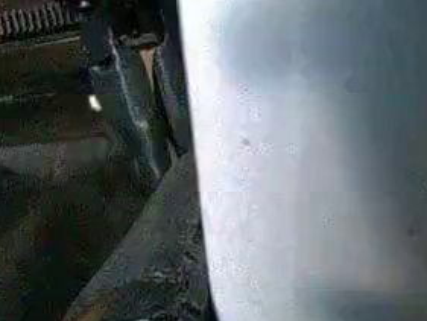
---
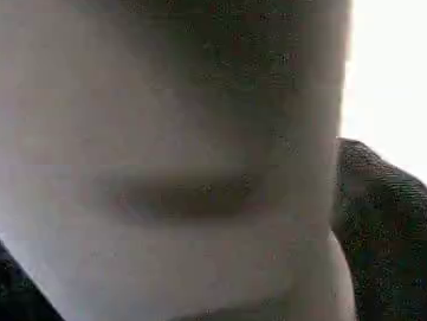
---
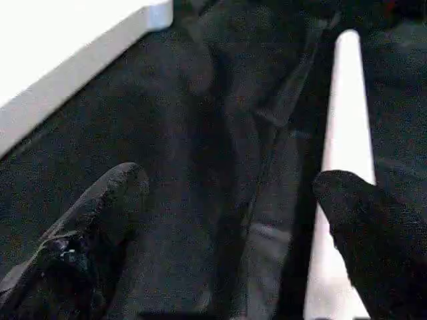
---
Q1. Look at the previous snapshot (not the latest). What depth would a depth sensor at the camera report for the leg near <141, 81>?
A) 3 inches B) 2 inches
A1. B

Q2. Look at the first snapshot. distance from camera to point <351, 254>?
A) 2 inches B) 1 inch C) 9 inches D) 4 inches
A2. A

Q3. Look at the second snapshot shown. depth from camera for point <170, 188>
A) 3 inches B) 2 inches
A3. B

